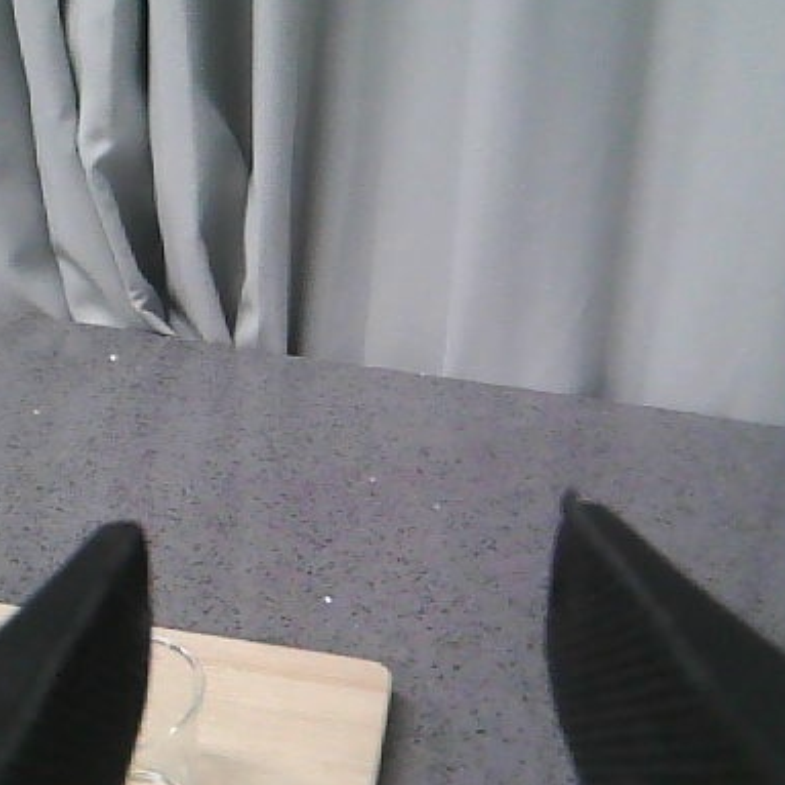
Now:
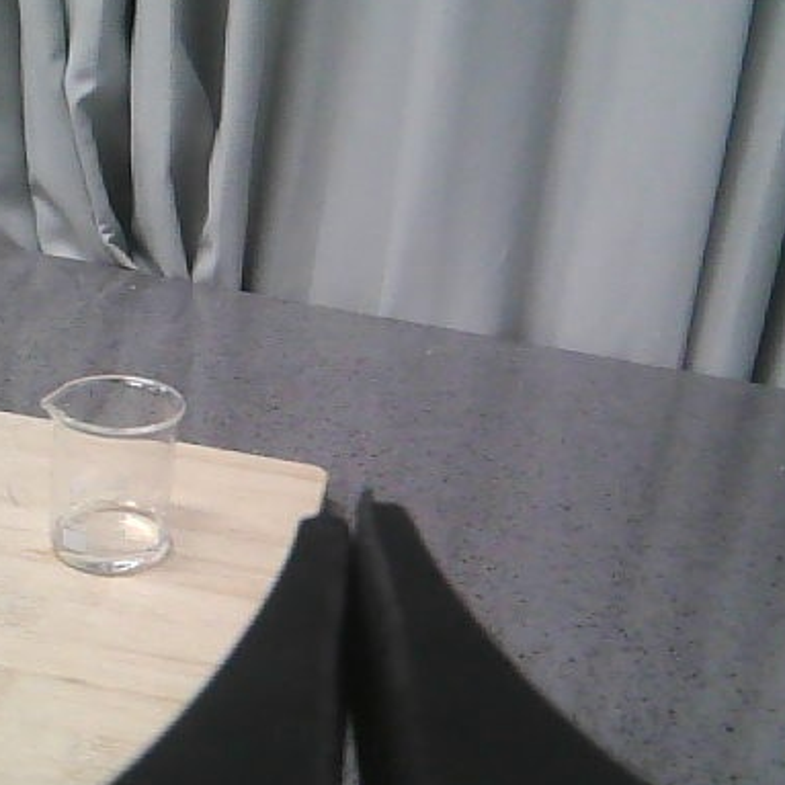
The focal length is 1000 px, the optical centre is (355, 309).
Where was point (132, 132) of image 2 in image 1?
[156, 190]
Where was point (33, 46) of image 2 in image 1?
[42, 103]
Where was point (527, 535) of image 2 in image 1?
hidden
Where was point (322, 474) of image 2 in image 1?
[386, 676]
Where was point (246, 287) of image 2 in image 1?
[294, 350]
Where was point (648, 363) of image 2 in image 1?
[756, 421]
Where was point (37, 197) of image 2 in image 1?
[62, 260]
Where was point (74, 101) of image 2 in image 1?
[90, 163]
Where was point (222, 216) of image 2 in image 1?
[261, 276]
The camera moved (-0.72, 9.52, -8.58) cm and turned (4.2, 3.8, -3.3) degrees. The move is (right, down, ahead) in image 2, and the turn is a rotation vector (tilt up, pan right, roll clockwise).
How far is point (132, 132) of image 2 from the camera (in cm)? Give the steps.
Same point in image 1: (156, 190)
Lens distortion: small
Corrected for the turn = (156, 190) rotated by (-4.2, -3.8, 3.3) degrees = (93, 249)
Disparity in y = 249 - 132 = 117 px
Pixels from centre = 249 - 309 = -60 px
Depth = (focal length * move down - pixels from centre * move ahead) / disparity = (1000 * 9.52 - (-60) * (-8.58)) / 117 = (9520 - 514.8) / 117 = 9005.2 / 117 = 77.0 cm
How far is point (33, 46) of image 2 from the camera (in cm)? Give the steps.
Same point in image 1: (42, 103)
Lens distortion: small
Corrected for the turn = (42, 103) rotated by (-4.2, -3.8, 3.3) degrees = (-17, 155)
Disparity in y = 155 - 46 = 109 px
Pixels from centre = 155 - 309 = -154 px
Depth = (focal length * move down - pixels from centre * move ahead) / disparity = (1000 * 9.52 - (-154) * (-8.58)) / 109 = (9520 - 1321.32) / 109 = 8198.68 / 109 = 75.2 cm
